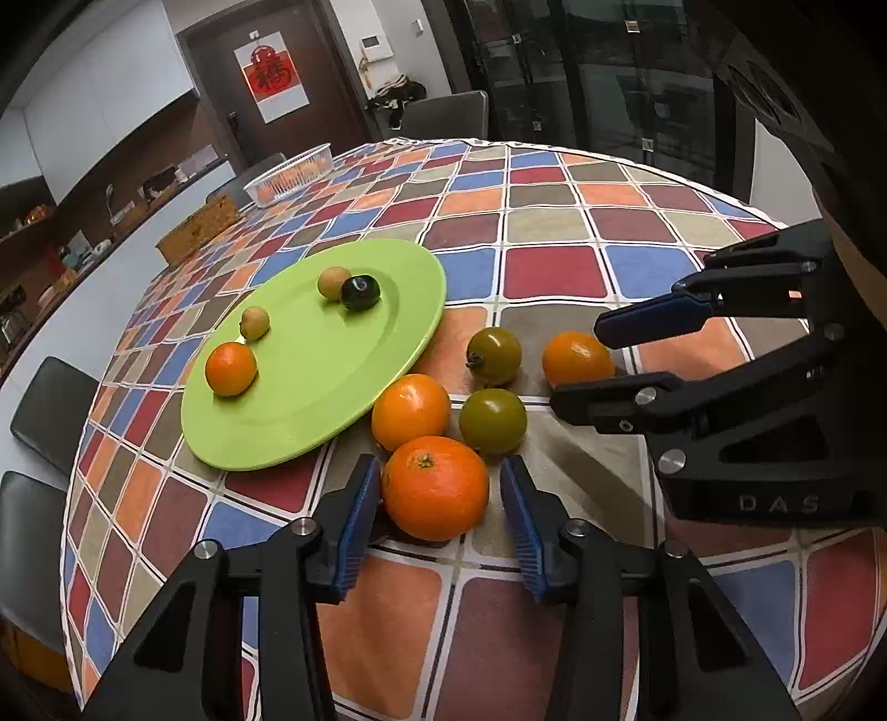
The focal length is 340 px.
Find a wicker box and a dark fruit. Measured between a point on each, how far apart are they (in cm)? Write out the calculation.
Wicker box: at (220, 213), depth ≈ 71.4 cm
Dark fruit: at (361, 291), depth ≈ 22.3 cm
Difference across the image ≈ 67.4 cm
Depth difference = 71.4 − 22.3 = 49.1 cm
Distance = √(difference across the image² + depth difference²) = √(67.4² + 49.1²) = 83.4 cm
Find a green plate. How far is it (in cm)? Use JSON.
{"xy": [327, 361], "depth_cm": 21.2}
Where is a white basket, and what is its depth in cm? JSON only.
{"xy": [300, 171], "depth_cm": 68.3}
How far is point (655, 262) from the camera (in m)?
0.203
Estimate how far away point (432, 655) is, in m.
0.096
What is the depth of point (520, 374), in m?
0.171
